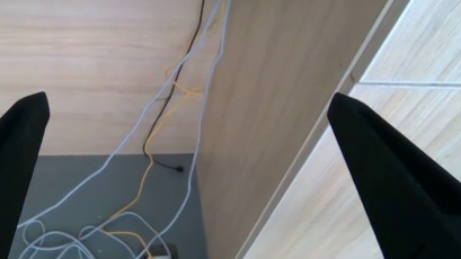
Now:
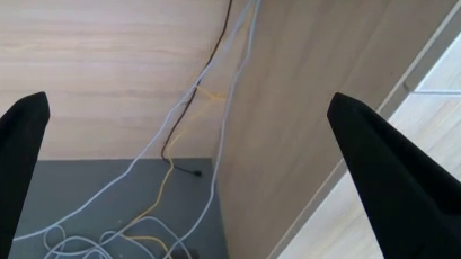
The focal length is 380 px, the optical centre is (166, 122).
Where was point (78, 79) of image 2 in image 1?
[55, 73]
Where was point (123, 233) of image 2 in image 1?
[102, 228]
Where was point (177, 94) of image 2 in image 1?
[156, 89]
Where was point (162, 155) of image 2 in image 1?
[144, 151]
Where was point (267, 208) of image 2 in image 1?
[239, 203]
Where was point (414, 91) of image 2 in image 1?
[359, 82]
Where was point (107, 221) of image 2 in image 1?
[87, 216]
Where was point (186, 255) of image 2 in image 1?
[165, 250]
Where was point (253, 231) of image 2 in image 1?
[227, 226]
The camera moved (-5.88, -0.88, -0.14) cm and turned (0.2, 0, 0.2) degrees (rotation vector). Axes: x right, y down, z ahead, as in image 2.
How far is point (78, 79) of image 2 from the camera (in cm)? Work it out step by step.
Match in image 1: (55, 73)
Lens distortion: small
Without the rotation = (55, 73) rotated by (-0.2, 0, -0.2) degrees = (55, 75)
Parallax in x = 55 - 78 = -23 px
Pixels from centre = 55 - 166 = -111 px
Depth = (focal length · move right - pixels from centre · move ahead) / parallax = (380 · (-5.88) - (-111) · (-0.14)) / (-23) = (-2234.4 - 15.54) / (-23) = -2249.94 / (-23) = 97.8 cm
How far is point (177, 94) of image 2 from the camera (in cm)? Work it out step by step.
Match in image 1: (156, 89)
Lens distortion: small
Without the rotation = (156, 89) rotated by (-0.2, 0, -0.2) degrees = (156, 90)
Parallax in x = 156 - 177 = -21 px
Pixels from centre = 156 - 166 = -10 px
Depth = (focal length · move right - pixels from centre · move ahead) / parallax = (380 · (-5.88) - (-10) · (-0.14)) / (-21) = (-2234.4 - 1.4) / (-21) = -2235.8 / (-21) = 106.5 cm
